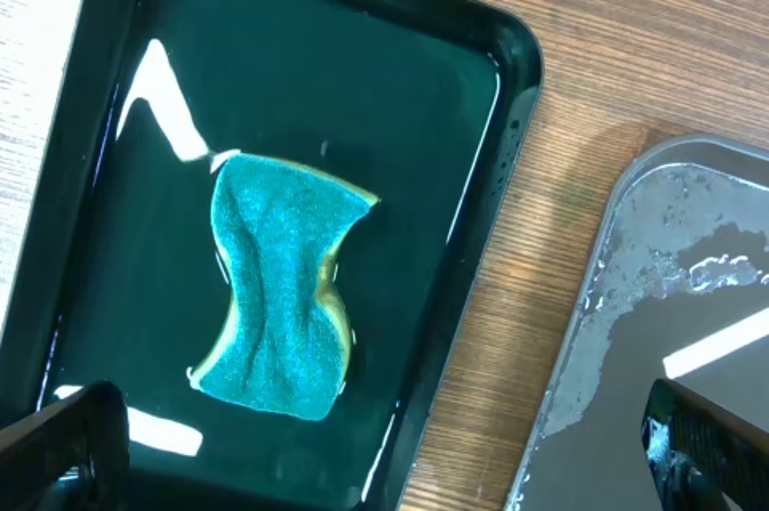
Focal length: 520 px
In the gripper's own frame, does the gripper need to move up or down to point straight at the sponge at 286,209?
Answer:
Shift down.
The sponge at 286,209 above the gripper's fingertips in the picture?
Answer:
Yes.
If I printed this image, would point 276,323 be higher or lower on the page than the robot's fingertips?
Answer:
Point 276,323 is higher in the image.
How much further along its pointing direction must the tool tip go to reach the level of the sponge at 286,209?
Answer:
About 5.3 inches along the axis.
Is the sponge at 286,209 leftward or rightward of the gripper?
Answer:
Hmm, left.
